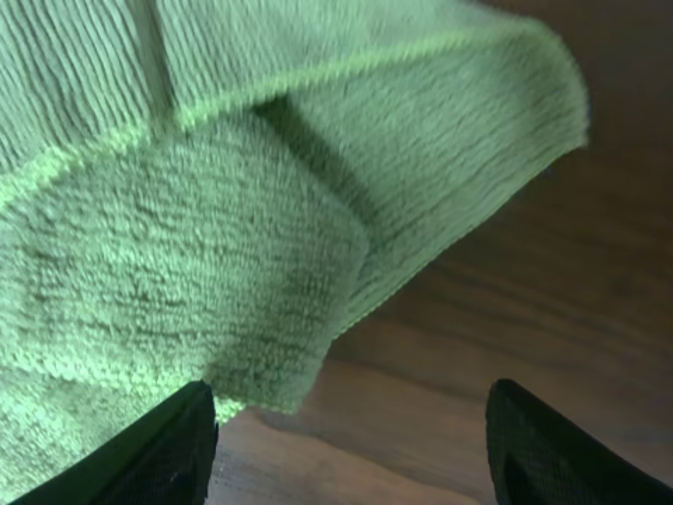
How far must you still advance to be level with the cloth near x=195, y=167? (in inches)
1.1

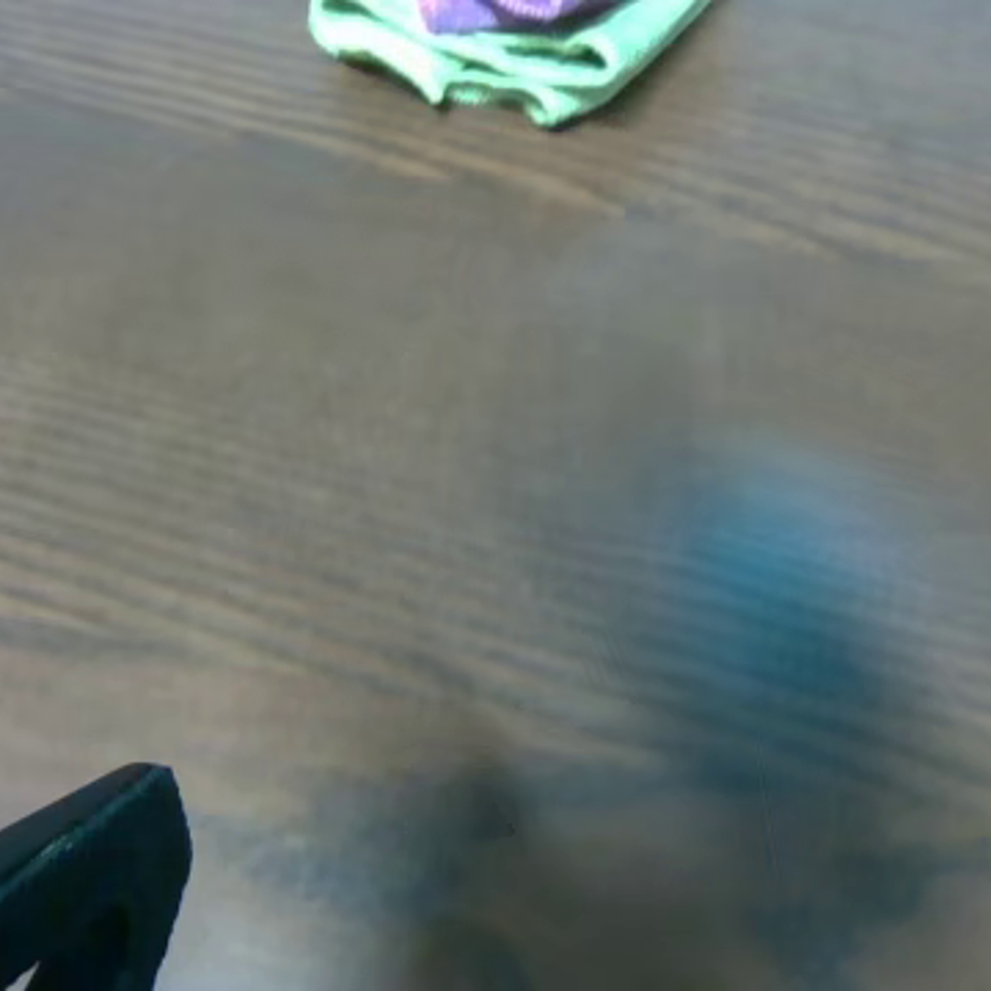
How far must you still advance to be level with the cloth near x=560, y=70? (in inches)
10.5

